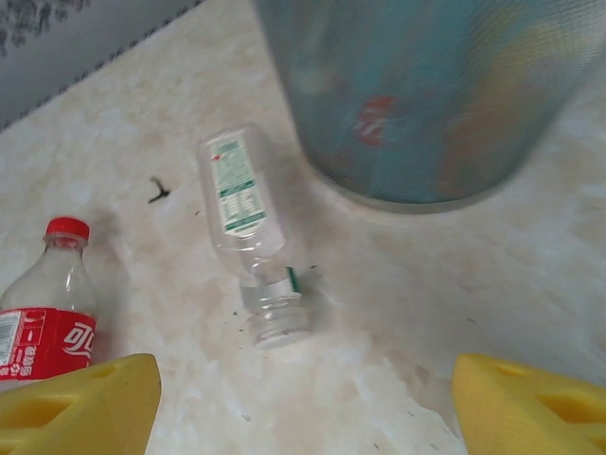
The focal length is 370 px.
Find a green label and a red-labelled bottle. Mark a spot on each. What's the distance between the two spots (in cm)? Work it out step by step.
Green label: at (240, 204), depth ≈ 25.8 cm
Red-labelled bottle: at (49, 308), depth ≈ 24.7 cm
Gap in the image plane ≈ 14.5 cm
Depth gap = 25.8 - 24.7 = 1.1 cm
Total distance = sqrt(gap in the image plane^2 + depth gap^2) = sqrt(14.5^2 + 1.1^2) = 14.5 cm
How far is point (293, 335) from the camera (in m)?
0.243
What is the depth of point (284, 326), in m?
0.237
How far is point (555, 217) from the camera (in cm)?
28.2
